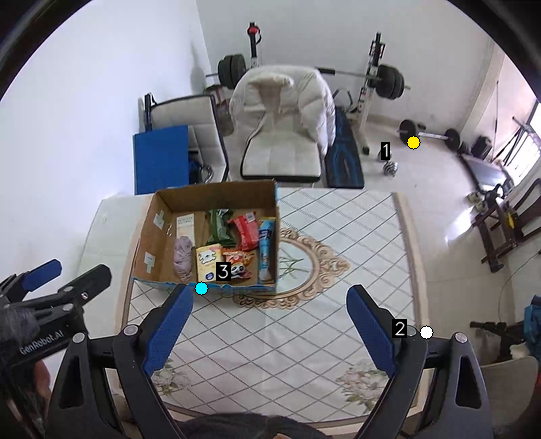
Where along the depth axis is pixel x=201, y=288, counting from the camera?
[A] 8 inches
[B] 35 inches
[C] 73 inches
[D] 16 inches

[D]

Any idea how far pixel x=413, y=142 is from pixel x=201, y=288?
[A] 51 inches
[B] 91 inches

[B]

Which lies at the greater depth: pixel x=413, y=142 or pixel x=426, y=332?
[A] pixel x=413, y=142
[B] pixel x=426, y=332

[A]

